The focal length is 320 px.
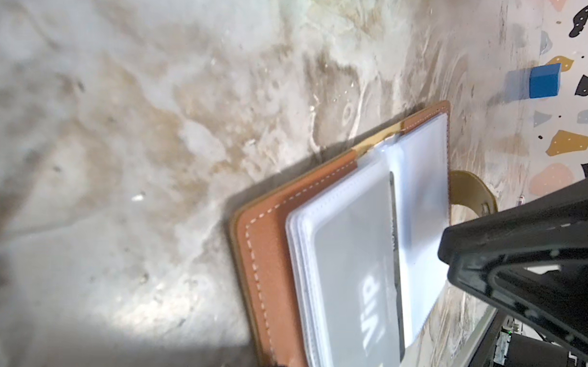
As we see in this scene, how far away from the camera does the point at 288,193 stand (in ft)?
0.299

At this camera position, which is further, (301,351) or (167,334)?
(301,351)

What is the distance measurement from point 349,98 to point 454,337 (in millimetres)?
227

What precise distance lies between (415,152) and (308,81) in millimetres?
69

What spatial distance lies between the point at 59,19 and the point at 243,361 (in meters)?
0.084

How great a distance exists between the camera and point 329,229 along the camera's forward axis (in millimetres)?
95

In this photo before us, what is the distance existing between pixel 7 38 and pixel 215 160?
0.138 ft

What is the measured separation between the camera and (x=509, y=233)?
5.28 inches

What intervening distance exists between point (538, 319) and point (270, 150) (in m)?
0.126

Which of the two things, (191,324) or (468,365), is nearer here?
(191,324)

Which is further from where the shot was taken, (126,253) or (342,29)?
(342,29)

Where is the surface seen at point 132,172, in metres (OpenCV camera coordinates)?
(-0.033, -0.002, 0.063)

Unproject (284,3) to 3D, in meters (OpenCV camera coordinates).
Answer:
(-0.003, -0.048, 0.095)

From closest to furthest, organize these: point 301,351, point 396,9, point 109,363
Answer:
point 109,363, point 301,351, point 396,9

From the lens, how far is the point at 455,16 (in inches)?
8.34

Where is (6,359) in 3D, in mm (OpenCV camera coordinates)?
(-47, 27, 48)

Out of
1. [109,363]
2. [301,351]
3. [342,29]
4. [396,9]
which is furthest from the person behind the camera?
[396,9]

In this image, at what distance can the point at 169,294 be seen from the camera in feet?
0.228

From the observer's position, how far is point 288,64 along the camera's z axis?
0.097 m

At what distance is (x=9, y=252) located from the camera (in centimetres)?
4.8

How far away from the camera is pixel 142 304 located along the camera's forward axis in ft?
0.213

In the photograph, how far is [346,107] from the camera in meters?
0.122

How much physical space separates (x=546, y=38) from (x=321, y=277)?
70.0 centimetres
